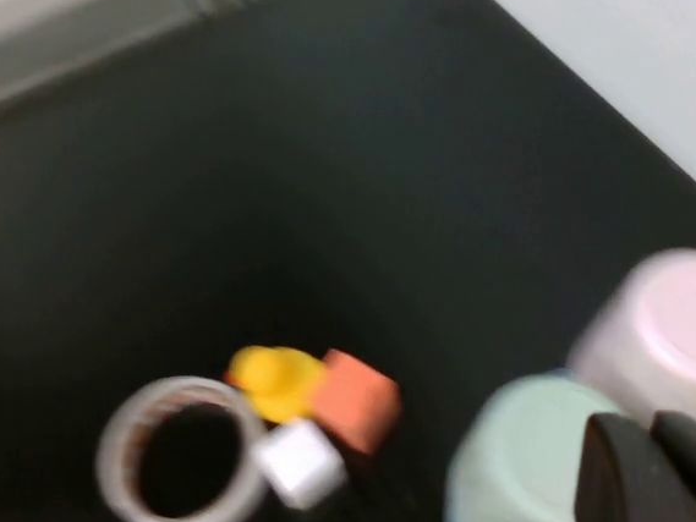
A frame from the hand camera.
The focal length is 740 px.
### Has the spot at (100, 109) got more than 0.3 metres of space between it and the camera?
yes

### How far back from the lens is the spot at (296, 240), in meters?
0.519 metres

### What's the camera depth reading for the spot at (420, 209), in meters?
0.524 metres

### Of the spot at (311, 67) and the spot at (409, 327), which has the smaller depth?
the spot at (409, 327)

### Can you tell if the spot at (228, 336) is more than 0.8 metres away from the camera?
no

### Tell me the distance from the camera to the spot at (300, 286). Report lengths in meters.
0.501 metres

